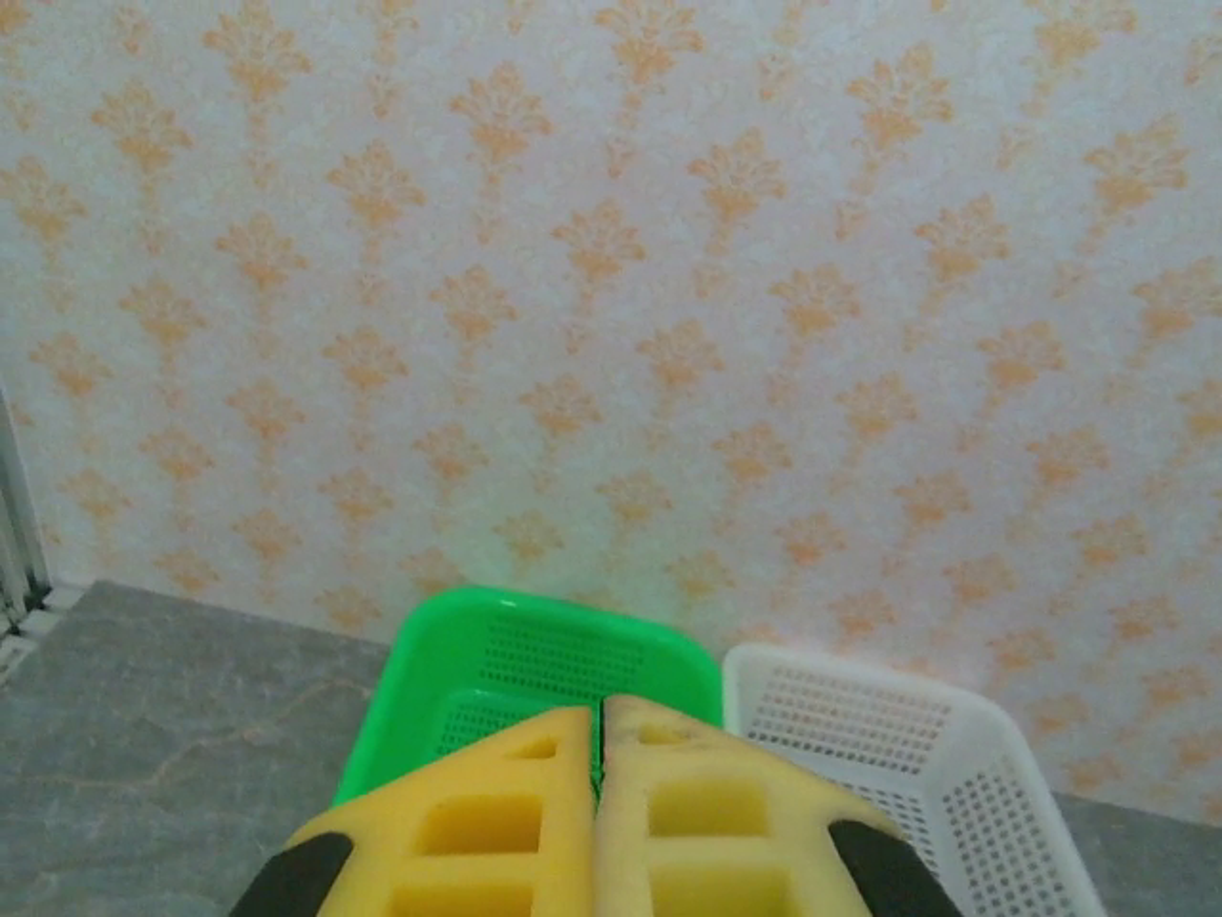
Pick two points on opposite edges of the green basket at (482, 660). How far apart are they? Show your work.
Physical size ≈ 26.0 cm
Opposite edges: (370, 701), (684, 637)
Size in the image = √((684 - 370)² + (701 - 637)²) = 320 px
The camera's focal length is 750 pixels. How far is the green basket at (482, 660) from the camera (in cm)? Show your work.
Depth = focal length · physical size / size in the image = 750 · 26.0 / 320 = 60.9 cm
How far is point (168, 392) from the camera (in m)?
0.558
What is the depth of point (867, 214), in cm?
44.9
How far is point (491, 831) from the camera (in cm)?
7.3
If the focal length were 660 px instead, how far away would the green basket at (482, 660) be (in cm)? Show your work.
Depth = focal length · physical size / size in the image = 660 · 26.0 / 320 = 53.6 cm
